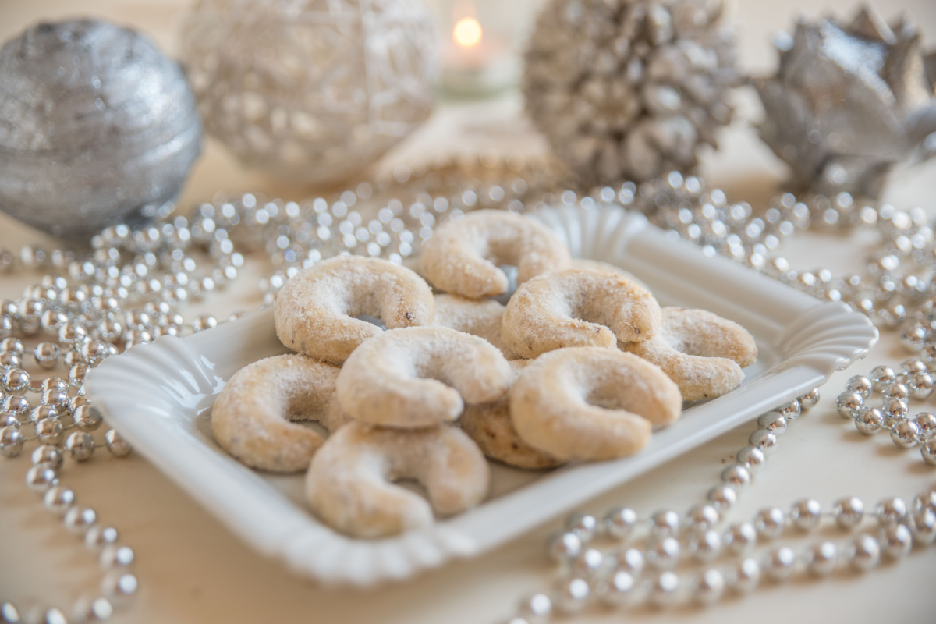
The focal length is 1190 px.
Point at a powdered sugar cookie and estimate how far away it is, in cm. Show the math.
Location: (387, 461)
Edge pixels: (306, 487), (486, 467)
Apparent span = √((486 - 306)² + (487 - 467)²) = 181 px
Physical span ≈ 4.6 cm
Distance = focal length · physical span / apparent span = 1190 · 4.6 / 181 = 30.2 cm
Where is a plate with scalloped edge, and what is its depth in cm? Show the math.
Location: (514, 493)
Edge pixels: (165, 470), (867, 324)
Apparent span = √((867 - 165)² + (470 - 324)²) = 717 px
Physical span ≈ 19.9 cm
Distance = focal length · physical span / apparent span = 1190 · 19.9 / 717 = 33.0 cm
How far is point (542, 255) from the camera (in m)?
0.387
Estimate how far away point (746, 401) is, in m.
0.329
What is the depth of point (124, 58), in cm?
41.7
